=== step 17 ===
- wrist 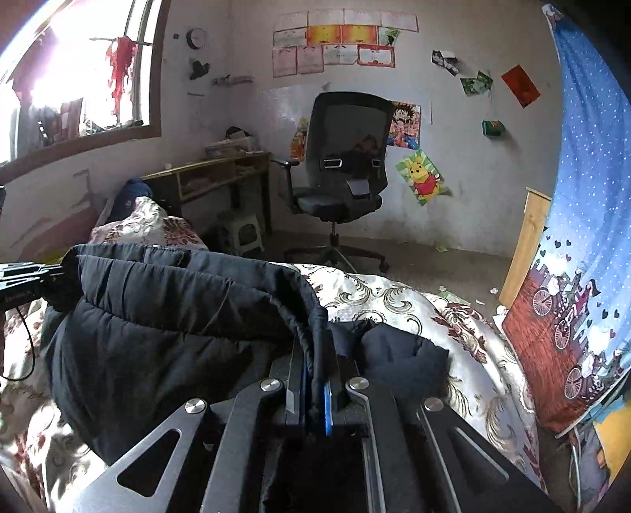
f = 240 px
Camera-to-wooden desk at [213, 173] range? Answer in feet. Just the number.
3.7
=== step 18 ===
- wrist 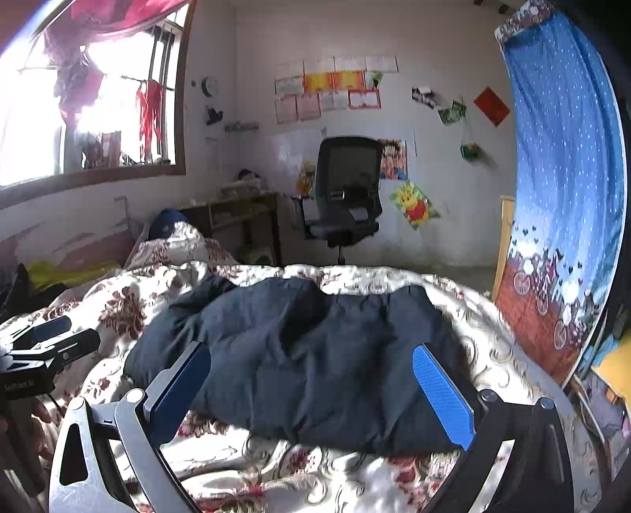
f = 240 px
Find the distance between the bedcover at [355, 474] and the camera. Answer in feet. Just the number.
0.7
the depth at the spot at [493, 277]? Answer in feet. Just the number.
5.4
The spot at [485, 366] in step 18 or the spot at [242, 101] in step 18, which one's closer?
spot at [485, 366] in step 18
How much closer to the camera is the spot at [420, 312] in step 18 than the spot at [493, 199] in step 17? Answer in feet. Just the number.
3.7
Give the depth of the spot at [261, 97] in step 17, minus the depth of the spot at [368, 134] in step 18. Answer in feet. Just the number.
-0.9
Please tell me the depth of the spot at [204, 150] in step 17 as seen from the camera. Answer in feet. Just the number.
4.8
